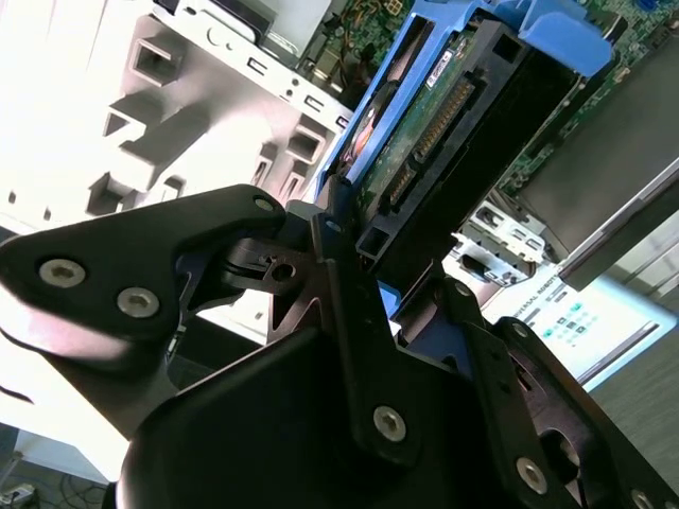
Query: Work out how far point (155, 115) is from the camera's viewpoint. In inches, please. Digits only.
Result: 16.0
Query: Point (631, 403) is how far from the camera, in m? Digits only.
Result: 2.057
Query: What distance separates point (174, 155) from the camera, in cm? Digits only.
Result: 34.1
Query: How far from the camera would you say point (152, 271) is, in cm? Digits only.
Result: 7.7
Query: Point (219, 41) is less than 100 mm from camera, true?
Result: Nope
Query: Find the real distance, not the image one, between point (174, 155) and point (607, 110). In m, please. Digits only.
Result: 0.382
